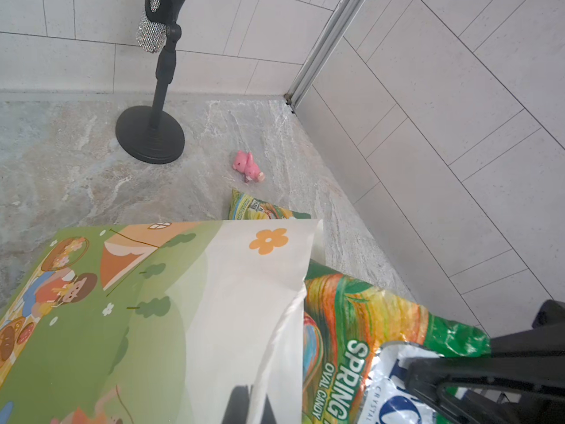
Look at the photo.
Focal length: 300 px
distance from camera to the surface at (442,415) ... 0.158 metres
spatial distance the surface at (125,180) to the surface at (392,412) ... 0.430 metres
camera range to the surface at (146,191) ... 0.443 metres
